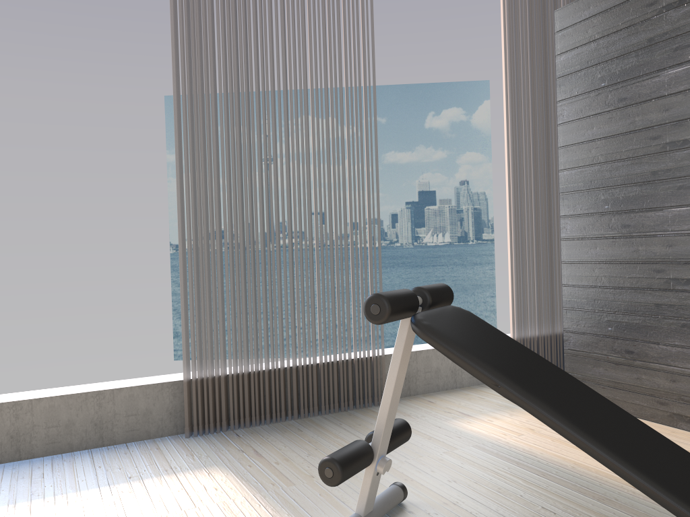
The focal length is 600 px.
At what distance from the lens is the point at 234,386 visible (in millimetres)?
2930

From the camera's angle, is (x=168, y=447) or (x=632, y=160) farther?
(x=632, y=160)

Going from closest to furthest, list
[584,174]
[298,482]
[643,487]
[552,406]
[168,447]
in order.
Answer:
[643,487] < [552,406] < [298,482] < [168,447] < [584,174]

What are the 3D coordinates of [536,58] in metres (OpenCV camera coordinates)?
(1.23, -1.29, 3.85)

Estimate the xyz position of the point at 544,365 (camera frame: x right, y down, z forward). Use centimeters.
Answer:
(54, 29, 162)

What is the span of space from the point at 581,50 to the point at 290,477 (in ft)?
8.38

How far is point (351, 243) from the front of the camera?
3228 mm

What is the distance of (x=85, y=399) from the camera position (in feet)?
8.85

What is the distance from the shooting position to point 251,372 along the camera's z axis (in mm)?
2970

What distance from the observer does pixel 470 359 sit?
4.76 ft

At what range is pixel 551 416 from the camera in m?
1.35

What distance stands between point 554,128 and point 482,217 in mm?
28945

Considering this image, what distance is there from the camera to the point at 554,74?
3939mm

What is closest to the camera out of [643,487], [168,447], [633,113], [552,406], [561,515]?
[643,487]

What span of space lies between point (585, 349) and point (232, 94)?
2.25 metres

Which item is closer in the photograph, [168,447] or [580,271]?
[168,447]

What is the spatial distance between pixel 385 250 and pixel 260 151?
29.6 m

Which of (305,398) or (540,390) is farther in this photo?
(305,398)

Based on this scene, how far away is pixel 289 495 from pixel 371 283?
4.61 feet

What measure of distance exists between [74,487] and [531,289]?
2.80m

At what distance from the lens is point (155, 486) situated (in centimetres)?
224

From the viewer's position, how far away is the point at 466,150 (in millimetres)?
32172

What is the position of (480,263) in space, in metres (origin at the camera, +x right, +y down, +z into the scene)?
(7.32, 0.27, 32.21)
